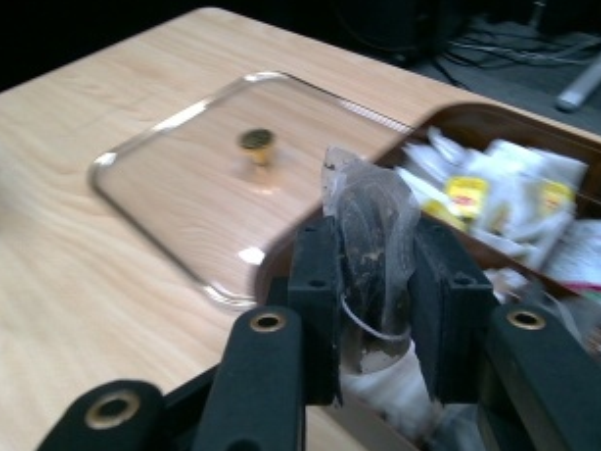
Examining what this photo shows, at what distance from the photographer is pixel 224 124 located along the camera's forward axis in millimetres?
456

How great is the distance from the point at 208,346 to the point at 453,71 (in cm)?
175.7

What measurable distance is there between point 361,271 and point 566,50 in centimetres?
218.2

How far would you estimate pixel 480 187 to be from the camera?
0.946 ft

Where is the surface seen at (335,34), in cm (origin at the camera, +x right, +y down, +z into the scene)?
(14.1, -75.2, 166.0)

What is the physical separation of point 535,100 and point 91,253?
1670 mm

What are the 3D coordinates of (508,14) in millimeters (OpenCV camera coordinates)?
(1004, -1019, 1965)

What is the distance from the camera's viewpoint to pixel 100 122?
1.583 ft

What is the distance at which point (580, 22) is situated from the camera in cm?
180.3

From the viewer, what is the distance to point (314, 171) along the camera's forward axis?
0.391 m

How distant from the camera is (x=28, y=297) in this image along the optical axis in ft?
1.082

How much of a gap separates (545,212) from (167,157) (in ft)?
1.104

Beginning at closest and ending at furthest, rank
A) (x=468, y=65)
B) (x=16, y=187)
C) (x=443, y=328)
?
1. (x=443, y=328)
2. (x=16, y=187)
3. (x=468, y=65)

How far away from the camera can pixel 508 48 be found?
1.821 metres

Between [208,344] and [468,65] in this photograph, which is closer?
[208,344]

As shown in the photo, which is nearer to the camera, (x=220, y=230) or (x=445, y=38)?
(x=220, y=230)

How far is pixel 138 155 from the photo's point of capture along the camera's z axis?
0.433m
